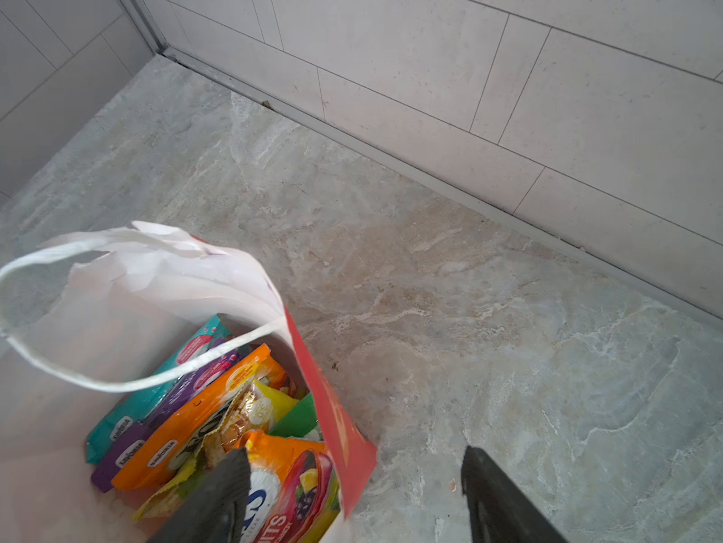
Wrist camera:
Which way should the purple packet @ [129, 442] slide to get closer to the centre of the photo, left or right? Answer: Right.
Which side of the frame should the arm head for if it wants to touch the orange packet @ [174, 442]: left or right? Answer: Left.
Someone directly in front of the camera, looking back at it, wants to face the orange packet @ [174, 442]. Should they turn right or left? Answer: Right.
